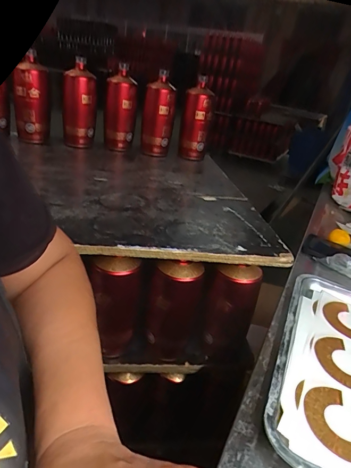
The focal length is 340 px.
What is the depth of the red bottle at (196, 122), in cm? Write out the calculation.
Opposite edges: (204, 75), (189, 160)
Real size ≈ 24.0 cm
Apparent size = √((204 - 189)² + (160 - 75)²) = 86 px
Depth = focal length · real size / apparent size = 340 · 24.0 / 86 = 94.9 cm
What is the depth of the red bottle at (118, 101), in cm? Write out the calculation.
Opposite edges: (124, 62), (116, 151)
Real size ≈ 23.8 cm
Apparent size = √((124 - 116)² + (151 - 62)²) = 89 px
Depth = focal length · real size / apparent size = 340 · 23.8 / 89 = 90.9 cm
